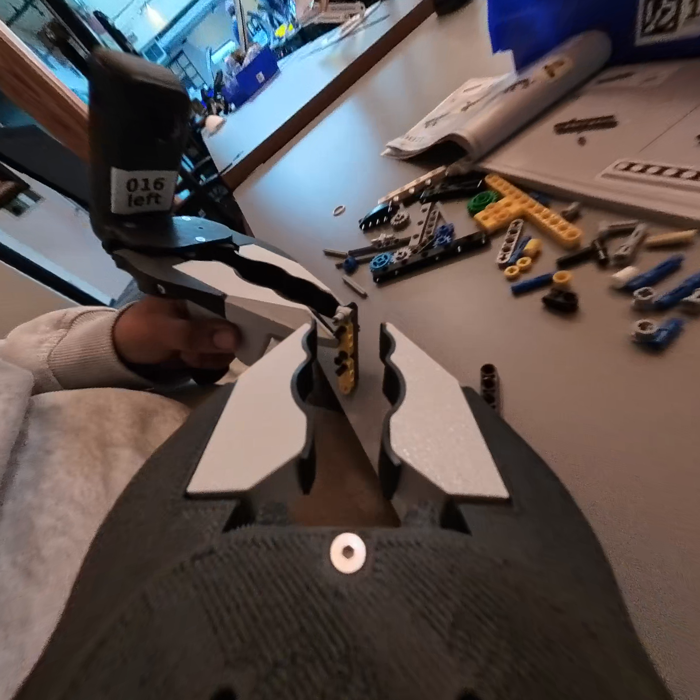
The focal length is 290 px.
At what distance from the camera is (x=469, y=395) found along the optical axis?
89 millimetres

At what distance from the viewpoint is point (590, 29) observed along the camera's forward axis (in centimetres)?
22.9

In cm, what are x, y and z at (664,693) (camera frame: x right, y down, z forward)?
(4.3, 4.7, 4.0)

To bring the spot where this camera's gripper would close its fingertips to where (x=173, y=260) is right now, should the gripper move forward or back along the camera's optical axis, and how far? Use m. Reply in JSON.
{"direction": "forward", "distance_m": 0.019}

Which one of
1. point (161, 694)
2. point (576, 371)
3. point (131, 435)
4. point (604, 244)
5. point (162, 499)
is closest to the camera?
point (161, 694)

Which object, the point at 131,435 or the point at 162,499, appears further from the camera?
the point at 131,435

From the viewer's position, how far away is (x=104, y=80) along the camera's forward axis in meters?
0.141

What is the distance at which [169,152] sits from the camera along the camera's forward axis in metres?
0.179

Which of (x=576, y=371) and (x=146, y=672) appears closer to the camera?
(x=146, y=672)

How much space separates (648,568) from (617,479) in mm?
27

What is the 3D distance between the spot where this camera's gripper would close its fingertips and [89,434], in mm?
175

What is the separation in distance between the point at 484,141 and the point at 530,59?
0.456ft

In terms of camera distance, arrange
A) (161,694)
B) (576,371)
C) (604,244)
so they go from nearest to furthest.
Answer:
1. (161,694)
2. (576,371)
3. (604,244)

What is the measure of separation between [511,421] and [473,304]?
77 millimetres

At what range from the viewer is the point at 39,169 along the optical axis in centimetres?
80.2

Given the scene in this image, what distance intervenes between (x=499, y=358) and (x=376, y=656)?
144 millimetres

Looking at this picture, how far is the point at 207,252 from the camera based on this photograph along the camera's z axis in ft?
0.645

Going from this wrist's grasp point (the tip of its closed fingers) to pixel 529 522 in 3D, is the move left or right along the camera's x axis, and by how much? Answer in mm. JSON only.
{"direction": "right", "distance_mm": 35}

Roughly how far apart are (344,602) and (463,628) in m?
0.017

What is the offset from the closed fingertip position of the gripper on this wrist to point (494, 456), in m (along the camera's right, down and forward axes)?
(0.035, 0.040, -0.082)

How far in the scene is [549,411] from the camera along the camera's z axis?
5.19 inches

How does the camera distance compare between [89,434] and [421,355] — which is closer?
[421,355]

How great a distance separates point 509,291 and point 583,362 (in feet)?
0.192

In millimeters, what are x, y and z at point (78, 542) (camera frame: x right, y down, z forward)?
(-128, 91, 138)

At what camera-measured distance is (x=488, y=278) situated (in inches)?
7.41

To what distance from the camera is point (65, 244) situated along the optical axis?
351.3 centimetres

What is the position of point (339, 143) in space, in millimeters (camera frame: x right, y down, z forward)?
(-17, -341, 486)
